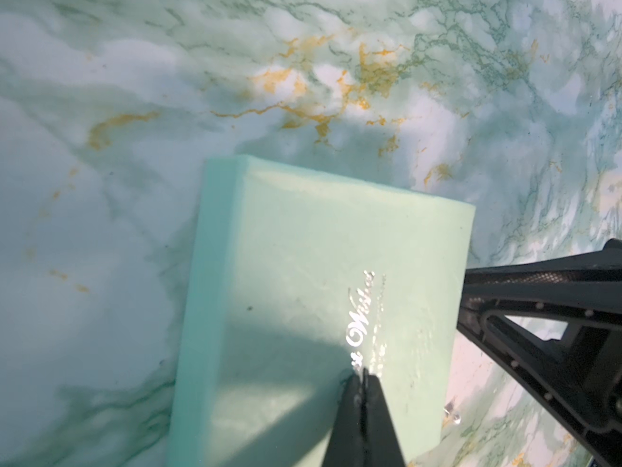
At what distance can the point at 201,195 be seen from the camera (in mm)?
102

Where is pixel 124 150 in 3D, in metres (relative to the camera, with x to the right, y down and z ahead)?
(-0.050, -0.021, 0.093)

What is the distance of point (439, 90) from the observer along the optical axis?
0.151m

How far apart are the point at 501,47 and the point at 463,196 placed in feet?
0.286

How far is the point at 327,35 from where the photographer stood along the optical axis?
0.118 meters

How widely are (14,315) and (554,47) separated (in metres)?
0.310

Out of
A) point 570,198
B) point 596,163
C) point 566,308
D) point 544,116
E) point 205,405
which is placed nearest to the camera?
point 205,405

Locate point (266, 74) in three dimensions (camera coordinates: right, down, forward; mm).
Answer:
(-15, -51, 109)

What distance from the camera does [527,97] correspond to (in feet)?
0.633

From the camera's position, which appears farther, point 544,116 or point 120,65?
point 544,116

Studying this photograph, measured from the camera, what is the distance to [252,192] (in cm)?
7.8

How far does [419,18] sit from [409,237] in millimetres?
102

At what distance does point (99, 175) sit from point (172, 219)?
20 mm

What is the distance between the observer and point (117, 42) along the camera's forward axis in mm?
89

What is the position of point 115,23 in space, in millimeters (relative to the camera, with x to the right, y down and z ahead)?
(-51, -52, 88)

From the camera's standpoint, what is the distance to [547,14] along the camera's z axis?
0.195 metres

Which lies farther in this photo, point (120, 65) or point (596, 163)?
point (596, 163)

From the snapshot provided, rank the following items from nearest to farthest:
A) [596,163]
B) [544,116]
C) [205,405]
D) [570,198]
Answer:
1. [205,405]
2. [544,116]
3. [570,198]
4. [596,163]

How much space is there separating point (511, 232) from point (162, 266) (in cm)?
20.8

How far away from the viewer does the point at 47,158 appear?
0.086 meters

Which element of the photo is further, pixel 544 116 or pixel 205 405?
pixel 544 116

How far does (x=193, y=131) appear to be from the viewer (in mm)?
101
